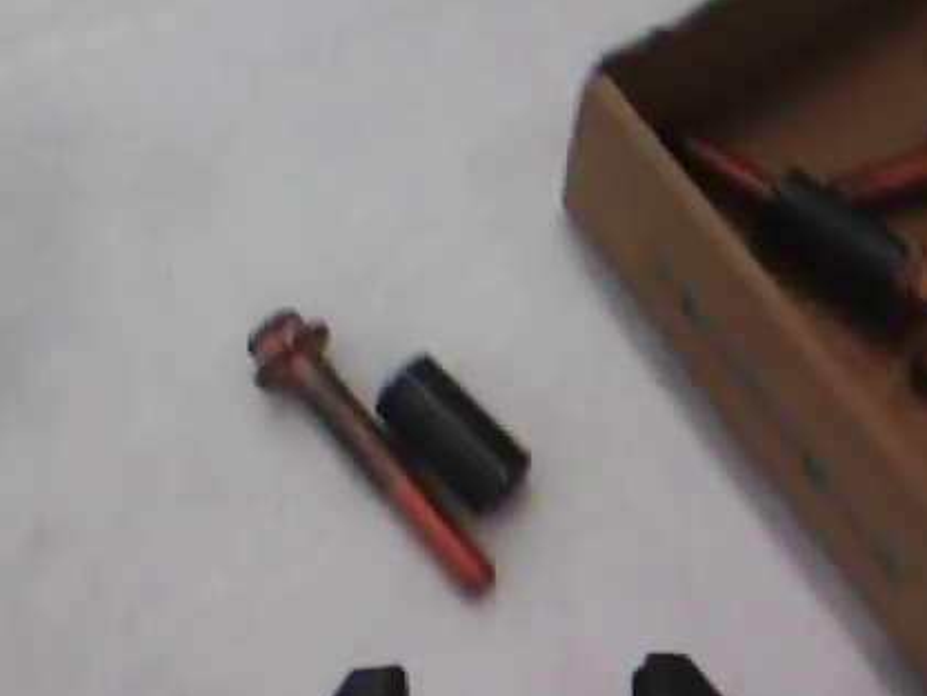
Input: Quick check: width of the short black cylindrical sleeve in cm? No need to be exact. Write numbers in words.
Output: two centimetres
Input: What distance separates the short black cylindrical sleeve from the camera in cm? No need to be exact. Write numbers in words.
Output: twenty-three centimetres
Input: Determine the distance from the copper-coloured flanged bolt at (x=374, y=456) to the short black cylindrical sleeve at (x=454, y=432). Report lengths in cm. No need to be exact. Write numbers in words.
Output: two centimetres
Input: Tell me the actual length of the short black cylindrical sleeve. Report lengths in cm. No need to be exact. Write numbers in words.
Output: four centimetres
